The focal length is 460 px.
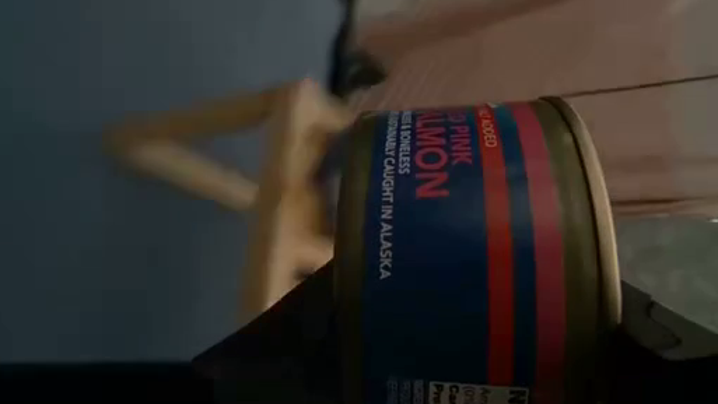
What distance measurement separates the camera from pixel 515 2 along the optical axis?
1.509 m

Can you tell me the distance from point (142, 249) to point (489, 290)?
13.39 inches

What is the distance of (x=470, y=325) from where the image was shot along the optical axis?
0.069 metres

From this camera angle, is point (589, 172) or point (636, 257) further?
point (636, 257)

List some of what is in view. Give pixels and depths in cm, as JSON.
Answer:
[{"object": "blue-and-red salmon can", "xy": [465, 239], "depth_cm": 7.1}]

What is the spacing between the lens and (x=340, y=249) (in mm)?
76

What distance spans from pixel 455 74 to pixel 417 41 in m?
0.193

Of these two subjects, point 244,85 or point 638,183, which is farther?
point 638,183

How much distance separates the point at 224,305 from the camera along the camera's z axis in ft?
1.390

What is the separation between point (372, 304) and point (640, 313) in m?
0.041

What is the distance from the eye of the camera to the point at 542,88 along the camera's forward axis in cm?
156.9

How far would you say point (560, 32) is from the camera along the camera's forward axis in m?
1.477

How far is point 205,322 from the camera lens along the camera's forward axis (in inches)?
15.84

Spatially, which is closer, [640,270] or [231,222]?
[231,222]

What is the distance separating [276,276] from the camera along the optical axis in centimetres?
22.4

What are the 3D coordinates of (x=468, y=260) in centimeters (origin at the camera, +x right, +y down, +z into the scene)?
(1.7, 0.9, 7.0)

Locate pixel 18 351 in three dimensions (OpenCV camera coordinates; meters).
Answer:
(-0.197, 0.087, 0.284)

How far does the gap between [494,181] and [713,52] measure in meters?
1.693
